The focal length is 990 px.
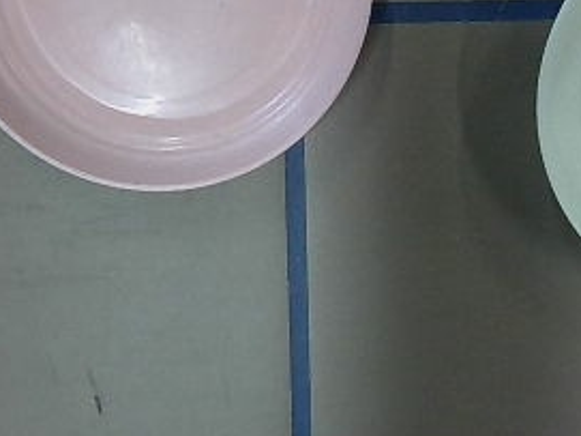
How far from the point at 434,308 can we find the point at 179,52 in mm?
180

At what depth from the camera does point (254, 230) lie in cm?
50.2

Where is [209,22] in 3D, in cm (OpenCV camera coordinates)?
(-3.9, -9.4, 47.5)

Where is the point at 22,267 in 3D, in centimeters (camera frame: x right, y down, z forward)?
(-13.4, 2.4, 51.3)

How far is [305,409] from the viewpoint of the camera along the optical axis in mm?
521

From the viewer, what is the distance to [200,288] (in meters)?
0.51

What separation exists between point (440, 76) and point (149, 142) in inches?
5.72

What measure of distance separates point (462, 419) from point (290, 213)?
139 mm

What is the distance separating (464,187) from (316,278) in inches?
3.43

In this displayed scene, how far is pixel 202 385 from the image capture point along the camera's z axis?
1.711ft

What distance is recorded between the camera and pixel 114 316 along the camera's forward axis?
51.6cm

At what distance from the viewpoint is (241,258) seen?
19.90 inches

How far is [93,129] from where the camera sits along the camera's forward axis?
1.591 ft

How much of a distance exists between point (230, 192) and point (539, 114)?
0.16 m

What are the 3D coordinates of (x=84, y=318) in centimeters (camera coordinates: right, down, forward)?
(-10.3, 5.0, 51.7)

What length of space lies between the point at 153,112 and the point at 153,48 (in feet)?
0.10

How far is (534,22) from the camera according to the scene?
1.539 feet

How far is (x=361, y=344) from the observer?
1.678ft
